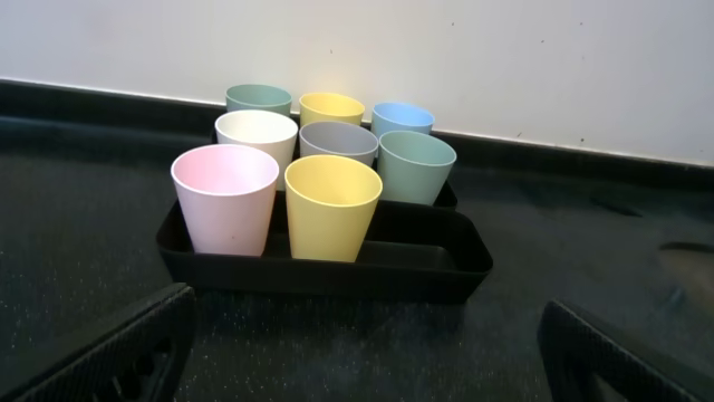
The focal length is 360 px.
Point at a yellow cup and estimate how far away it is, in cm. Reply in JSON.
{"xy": [333, 184], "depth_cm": 30.3}
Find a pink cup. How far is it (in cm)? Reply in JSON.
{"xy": [224, 174], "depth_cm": 29.4}
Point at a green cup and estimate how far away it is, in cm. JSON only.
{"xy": [259, 96], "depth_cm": 43.2}
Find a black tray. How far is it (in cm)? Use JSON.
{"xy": [393, 274], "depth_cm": 27.1}
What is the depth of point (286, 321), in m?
0.264
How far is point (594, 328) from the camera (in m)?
0.071
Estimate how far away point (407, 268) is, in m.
0.268
